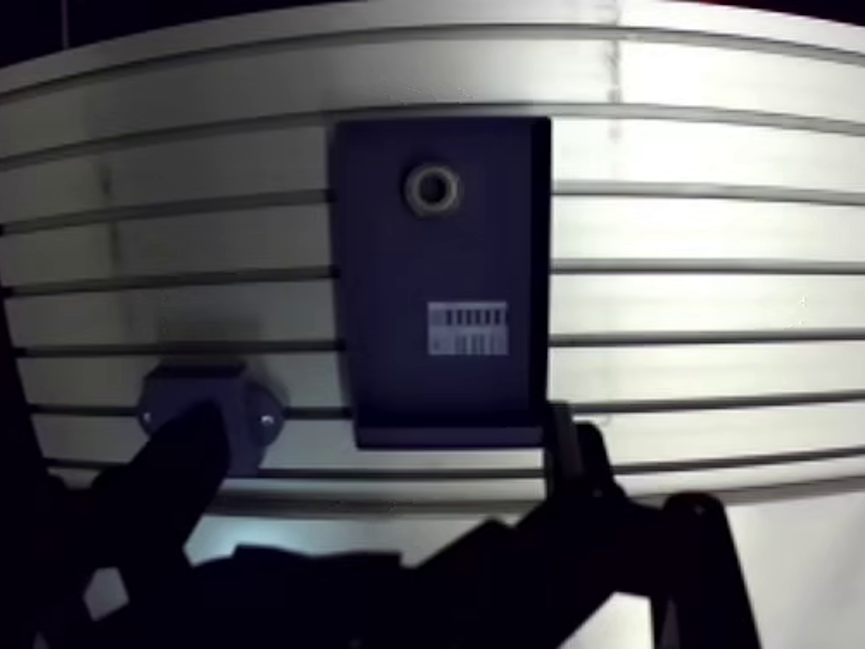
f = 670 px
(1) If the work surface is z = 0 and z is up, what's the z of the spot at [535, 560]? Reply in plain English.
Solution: It's 33.0 centimetres up.
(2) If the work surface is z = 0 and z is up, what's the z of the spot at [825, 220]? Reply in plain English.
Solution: Its height is 0.0 centimetres.
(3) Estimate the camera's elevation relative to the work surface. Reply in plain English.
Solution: It's 41.4 centimetres up.
